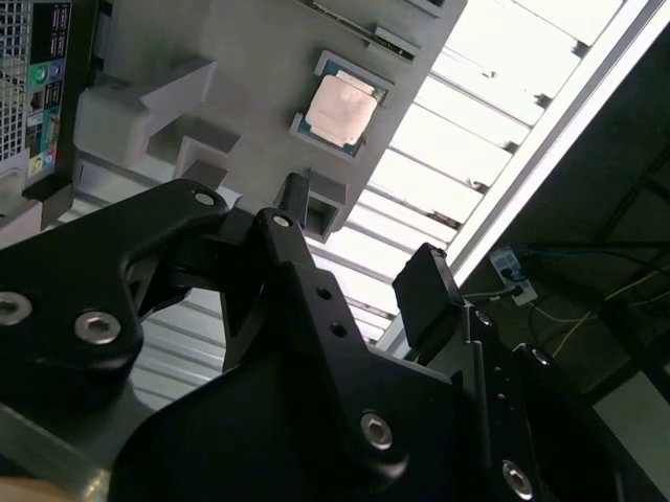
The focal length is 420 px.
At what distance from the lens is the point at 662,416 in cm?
143.3

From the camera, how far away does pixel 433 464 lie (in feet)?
0.226

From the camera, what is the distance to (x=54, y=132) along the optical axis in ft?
1.016

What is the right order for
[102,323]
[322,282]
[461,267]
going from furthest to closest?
[461,267] → [322,282] → [102,323]

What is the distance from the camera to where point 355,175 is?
0.341 metres

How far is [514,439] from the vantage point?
0.246ft

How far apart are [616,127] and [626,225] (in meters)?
0.317

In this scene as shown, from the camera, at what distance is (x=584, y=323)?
4.830 feet

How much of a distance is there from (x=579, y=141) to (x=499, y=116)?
99.1 cm

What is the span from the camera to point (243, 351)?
9.6 cm

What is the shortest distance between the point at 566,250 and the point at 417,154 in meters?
1.111

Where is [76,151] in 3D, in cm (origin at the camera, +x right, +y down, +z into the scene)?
(-20.7, -7.9, 33.1)

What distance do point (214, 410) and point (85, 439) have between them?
1.7 cm

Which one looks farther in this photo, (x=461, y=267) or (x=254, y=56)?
(x=461, y=267)

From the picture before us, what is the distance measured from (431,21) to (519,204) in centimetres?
16.8

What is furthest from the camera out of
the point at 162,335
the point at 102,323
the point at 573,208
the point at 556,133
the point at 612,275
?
the point at 612,275

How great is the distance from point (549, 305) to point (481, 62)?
1351 mm

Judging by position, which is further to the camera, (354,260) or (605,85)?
(354,260)

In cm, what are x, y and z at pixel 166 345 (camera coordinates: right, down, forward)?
(-18.6, 10.9, 46.2)

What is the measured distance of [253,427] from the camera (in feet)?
0.205

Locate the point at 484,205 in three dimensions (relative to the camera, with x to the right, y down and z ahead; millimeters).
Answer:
(131, -38, 358)

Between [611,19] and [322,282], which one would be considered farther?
[611,19]

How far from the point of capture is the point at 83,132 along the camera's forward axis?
187mm
